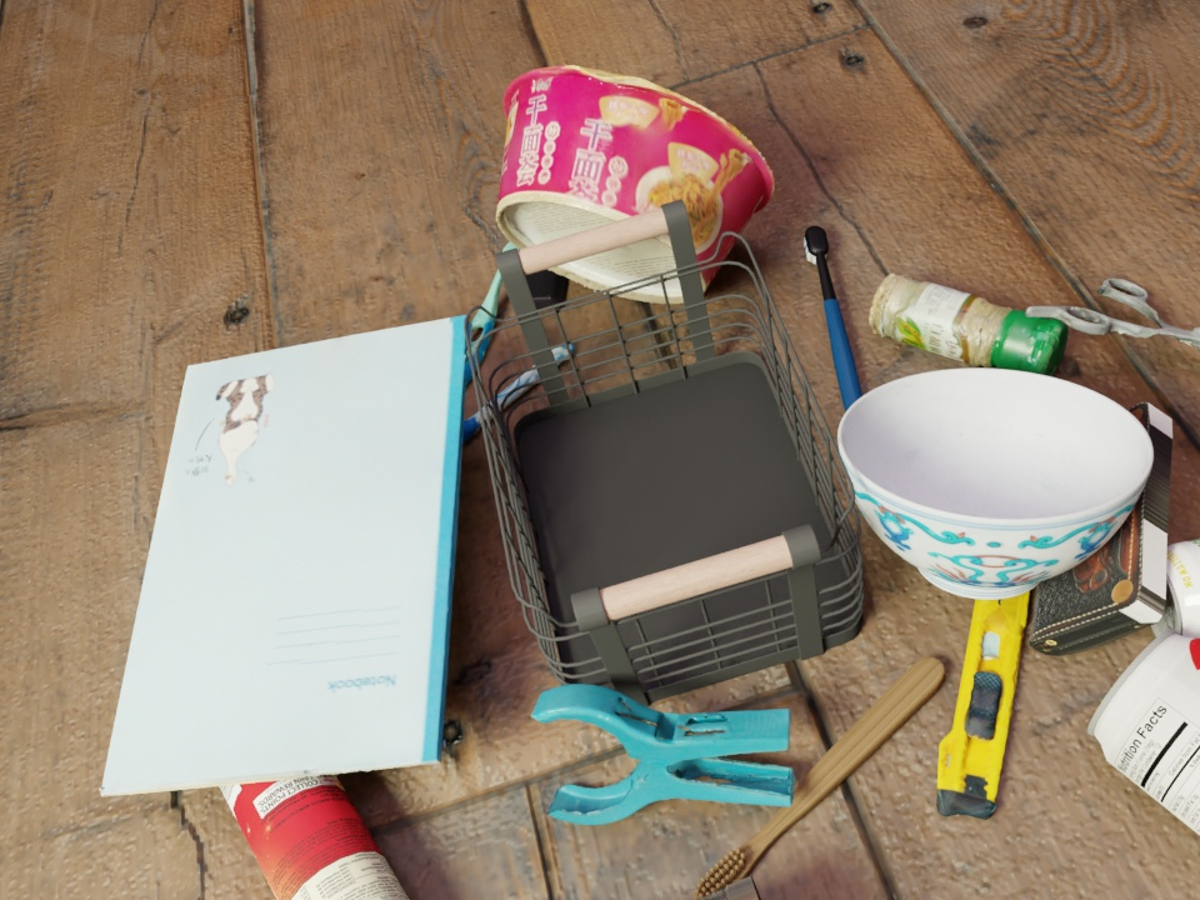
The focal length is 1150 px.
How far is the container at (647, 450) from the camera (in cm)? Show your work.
Endpoints: (589, 226), (727, 680)
Actual size ≈ 25.0 cm
Apparent size = √((727 − 589)² + (680 − 226)²) = 475 px
Depth = focal length × actual size / apparent size = 1150 × 25.0 / 475 = 60.5 cm
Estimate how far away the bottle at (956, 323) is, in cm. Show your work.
Endpoints: (872, 300), (1062, 357)
Actual size ≈ 11.7 cm
Apparent size = √((1062 − 872)² + (357 − 300)²) = 198 px
Depth = focal length × actual size / apparent size = 1150 × 11.7 / 198 = 68.0 cm
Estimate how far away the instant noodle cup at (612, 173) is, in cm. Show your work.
Endpoints: (499, 179), (774, 179)
Actual size ≈ 17.1 cm
Apparent size = 774 − 499 = 275 px
Depth = focal length × actual size / apparent size = 1150 × 17.1 / 275 = 71.5 cm
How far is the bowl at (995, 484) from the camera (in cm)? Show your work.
Endpoints: (839, 454), (1154, 454)
Actual size ≈ 15.5 cm
Apparent size = 1154 − 839 = 315 px
Depth = focal length × actual size / apparent size = 1150 × 15.5 / 315 = 56.6 cm
